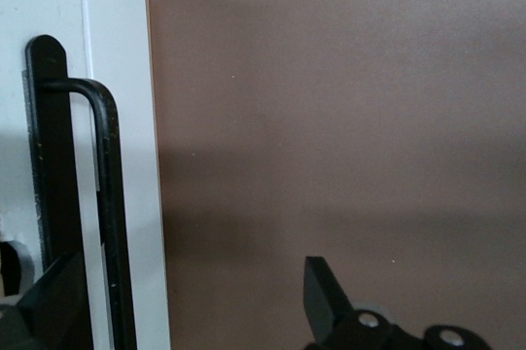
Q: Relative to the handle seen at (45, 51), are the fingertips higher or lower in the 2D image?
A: lower
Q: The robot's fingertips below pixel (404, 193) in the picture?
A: yes
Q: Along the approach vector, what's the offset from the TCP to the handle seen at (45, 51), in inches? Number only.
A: 0.8
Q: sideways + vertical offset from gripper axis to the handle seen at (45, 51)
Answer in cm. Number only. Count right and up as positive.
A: [-7.1, 10.0]
